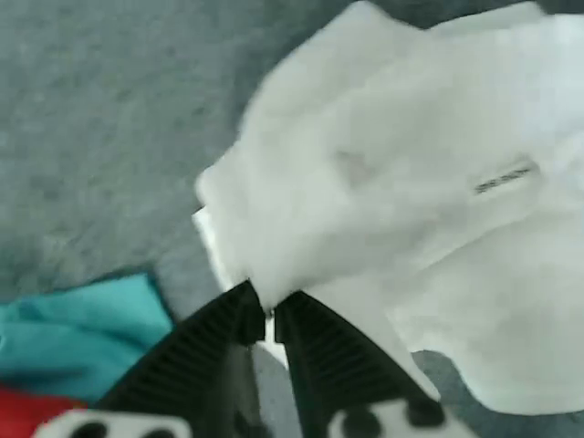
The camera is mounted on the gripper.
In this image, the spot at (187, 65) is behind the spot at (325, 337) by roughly 11.7 cm.
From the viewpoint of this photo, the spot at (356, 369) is 9.1 cm away.
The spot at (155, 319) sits 23.7 cm from the camera.
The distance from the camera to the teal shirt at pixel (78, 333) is 23.3 cm.
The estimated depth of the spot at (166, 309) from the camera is 24.4 cm.
